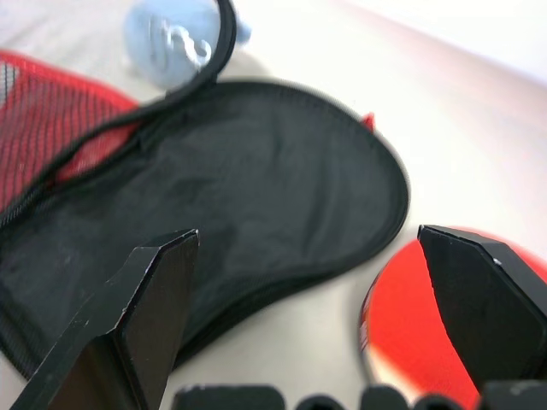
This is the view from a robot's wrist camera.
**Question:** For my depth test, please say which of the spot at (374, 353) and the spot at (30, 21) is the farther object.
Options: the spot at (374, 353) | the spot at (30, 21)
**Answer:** the spot at (30, 21)

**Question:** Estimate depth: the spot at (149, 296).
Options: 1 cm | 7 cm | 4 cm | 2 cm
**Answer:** 7 cm

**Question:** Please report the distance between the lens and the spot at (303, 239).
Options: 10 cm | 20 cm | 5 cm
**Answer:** 20 cm

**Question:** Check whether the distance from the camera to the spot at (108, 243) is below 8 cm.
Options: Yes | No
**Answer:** No

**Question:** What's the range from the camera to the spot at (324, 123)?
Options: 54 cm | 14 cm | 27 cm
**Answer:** 27 cm

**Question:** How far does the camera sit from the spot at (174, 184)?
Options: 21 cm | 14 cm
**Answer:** 21 cm

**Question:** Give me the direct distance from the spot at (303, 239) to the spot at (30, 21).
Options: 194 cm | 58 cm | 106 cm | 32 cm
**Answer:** 32 cm

